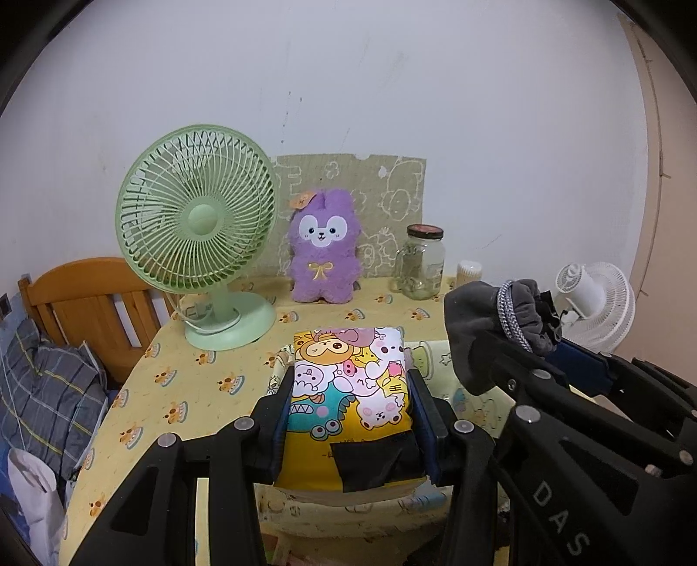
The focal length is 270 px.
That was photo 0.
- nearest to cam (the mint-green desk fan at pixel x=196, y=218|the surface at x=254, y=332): mint-green desk fan at pixel x=196, y=218
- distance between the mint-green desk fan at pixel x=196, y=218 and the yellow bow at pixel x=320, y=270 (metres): 0.261
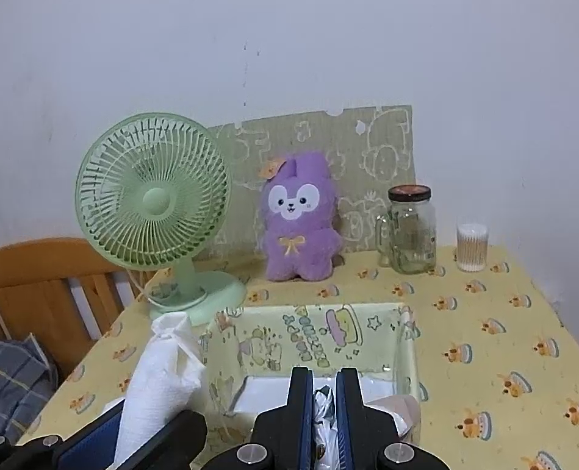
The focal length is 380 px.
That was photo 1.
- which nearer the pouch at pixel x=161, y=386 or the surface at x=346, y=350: pouch at pixel x=161, y=386
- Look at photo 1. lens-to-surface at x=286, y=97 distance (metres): 0.658
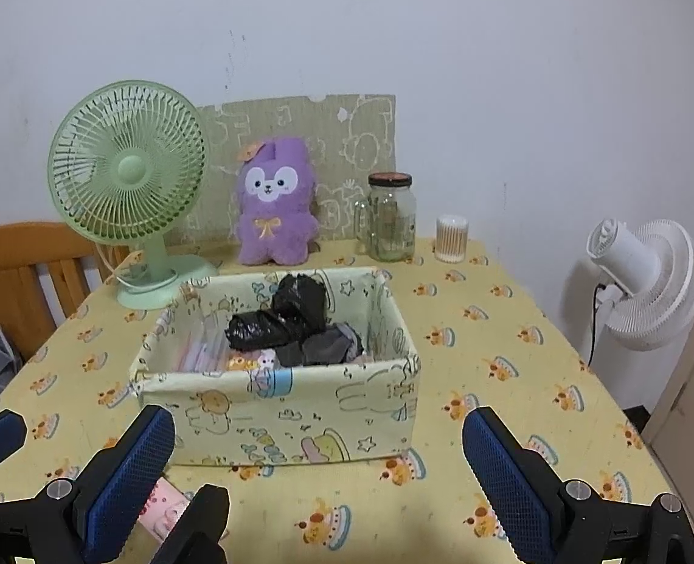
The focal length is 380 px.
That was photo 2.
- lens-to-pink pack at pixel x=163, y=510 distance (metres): 0.205
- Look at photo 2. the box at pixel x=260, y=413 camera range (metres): 0.229
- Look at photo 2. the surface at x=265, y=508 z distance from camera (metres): 0.226
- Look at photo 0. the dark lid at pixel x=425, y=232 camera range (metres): 0.465
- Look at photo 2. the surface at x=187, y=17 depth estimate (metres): 0.517
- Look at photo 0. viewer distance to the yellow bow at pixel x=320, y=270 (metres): 0.480
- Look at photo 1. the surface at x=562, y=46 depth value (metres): 0.526
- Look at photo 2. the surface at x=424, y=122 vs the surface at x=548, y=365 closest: surface at x=548, y=365
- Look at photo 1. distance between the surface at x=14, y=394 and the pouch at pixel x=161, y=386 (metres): 0.931
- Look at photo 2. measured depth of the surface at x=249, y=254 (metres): 0.613
